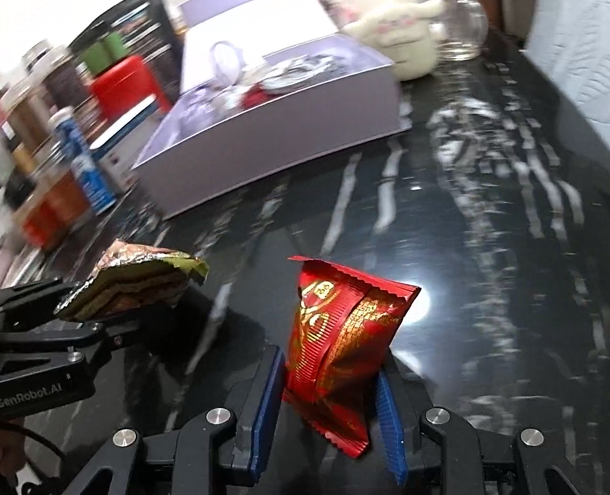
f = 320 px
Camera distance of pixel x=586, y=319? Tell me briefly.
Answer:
Pixel x=586, y=319 has a depth from the camera of 9.9 centimeters.
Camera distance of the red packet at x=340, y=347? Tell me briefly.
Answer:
The red packet at x=340, y=347 has a depth from the camera of 9.3 centimeters.
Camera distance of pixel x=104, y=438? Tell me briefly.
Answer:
Pixel x=104, y=438 has a depth from the camera of 14.0 centimeters.
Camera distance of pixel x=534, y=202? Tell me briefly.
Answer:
Pixel x=534, y=202 has a depth from the camera of 15.0 centimeters.
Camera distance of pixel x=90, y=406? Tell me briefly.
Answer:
Pixel x=90, y=406 has a depth from the camera of 15.9 centimeters.
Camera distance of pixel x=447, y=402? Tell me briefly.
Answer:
Pixel x=447, y=402 has a depth from the camera of 10.4 centimeters.
